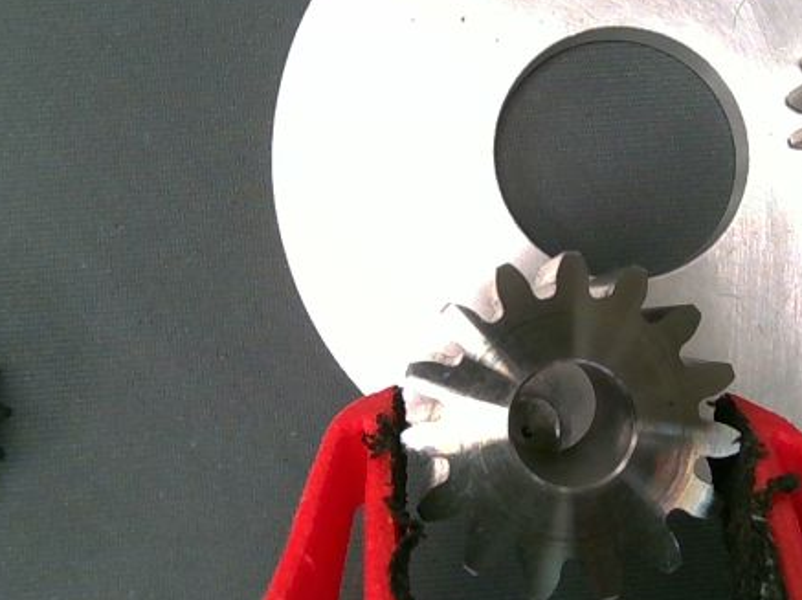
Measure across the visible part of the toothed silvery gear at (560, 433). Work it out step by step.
Real span ≈ 3.9 cm
Opposite edges: (504, 555), (638, 269)
Span in pixels = sqrt((638 - 504)^2 + (555 - 269)^2) = 316 px
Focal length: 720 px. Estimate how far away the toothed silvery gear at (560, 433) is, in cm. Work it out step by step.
Distance = focal length * real span / span in pixels = 720 * 3.9 / 316 = 8.9 cm
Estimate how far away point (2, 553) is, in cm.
13.5
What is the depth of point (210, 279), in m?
0.140
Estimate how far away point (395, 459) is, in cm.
8.3
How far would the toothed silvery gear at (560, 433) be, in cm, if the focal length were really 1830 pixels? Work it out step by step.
Distance = focal length * real span / span in pixels = 1830 * 3.9 / 316 = 22.6 cm
